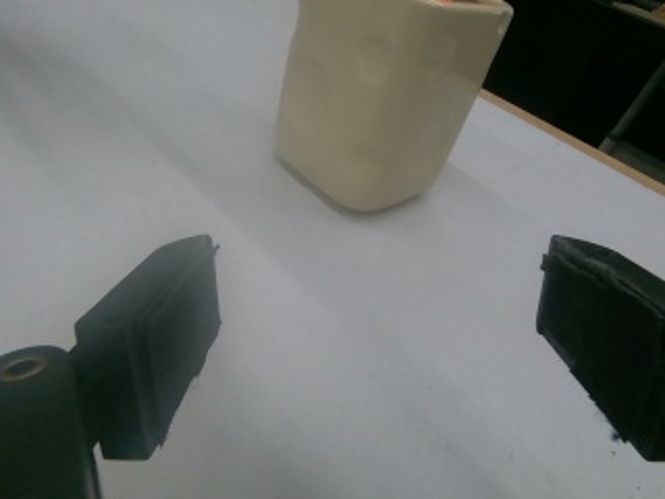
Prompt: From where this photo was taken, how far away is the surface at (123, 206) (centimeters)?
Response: around 20cm

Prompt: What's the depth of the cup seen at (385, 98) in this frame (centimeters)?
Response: around 19cm

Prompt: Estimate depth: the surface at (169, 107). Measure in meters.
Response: around 0.28m

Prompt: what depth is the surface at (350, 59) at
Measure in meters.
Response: around 0.20m

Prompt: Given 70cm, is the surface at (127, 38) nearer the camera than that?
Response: yes

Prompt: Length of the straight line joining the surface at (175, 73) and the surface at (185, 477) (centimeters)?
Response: around 28cm

